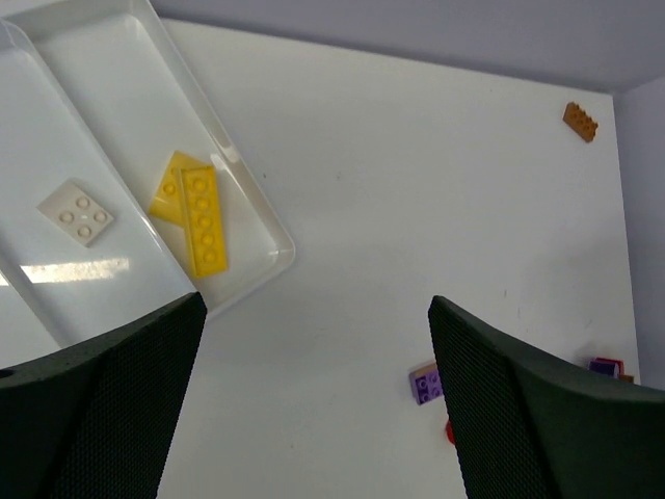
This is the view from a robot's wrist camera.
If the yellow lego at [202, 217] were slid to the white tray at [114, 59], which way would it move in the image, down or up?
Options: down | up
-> up
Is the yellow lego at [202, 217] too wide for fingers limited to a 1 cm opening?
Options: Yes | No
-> Yes
